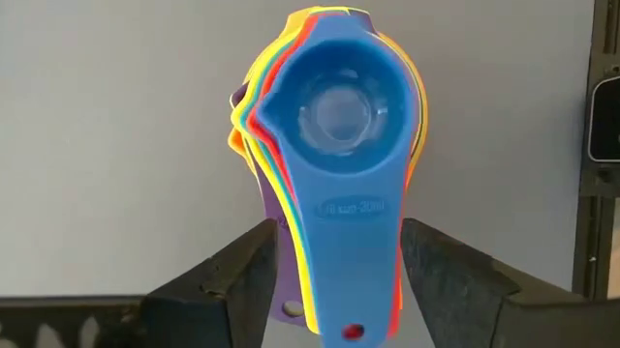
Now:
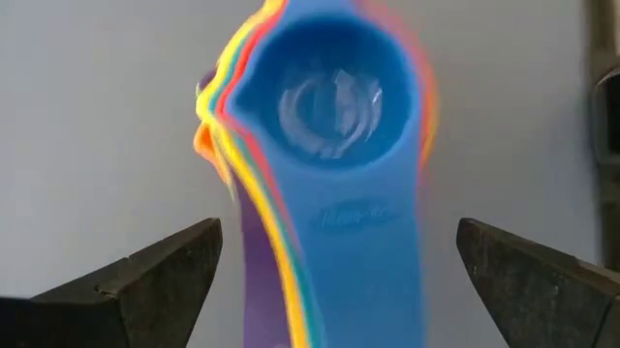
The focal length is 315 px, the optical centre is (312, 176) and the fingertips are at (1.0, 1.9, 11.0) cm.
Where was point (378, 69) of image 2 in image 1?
[377, 86]
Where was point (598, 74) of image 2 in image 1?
[595, 79]
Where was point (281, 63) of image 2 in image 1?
[302, 79]
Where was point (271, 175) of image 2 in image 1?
[288, 175]
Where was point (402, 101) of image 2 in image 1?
[395, 115]
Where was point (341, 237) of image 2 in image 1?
[341, 226]
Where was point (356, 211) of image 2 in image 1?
[354, 205]
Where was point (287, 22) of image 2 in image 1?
[306, 47]
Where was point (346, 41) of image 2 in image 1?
[354, 59]
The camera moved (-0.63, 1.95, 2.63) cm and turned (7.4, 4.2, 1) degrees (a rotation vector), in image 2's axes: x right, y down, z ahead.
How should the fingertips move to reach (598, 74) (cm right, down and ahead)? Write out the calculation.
In image 1: (595, 79)
Lens distortion: small
With the camera's turn undone = (595, 79) rotated by (-7.4, -4.2, -1) degrees = (547, 122)
Parallax in x = 547 − 598 = -51 px
Pixels from centre = 547 − 312 = 235 px
Depth = (focal length × move right − pixels from centre × move ahead) / parallax = (315 × (-0.63) − 235 × 2.63) / (-51) = (-198.45 − 618.05) / (-51) = -816.5 / (-51) = 16.0 cm
Right of the camera ≈ 14.7 cm
Down from the camera ≈ -5.3 cm
Offset = (right, down, depth) − fingertips = (14.7, -5.3, 16.0) − (1.0, 1.9, 11.0) = (13.7, -7.2, 5.0) cm
If I closed now, would that point be between the fingertips? no
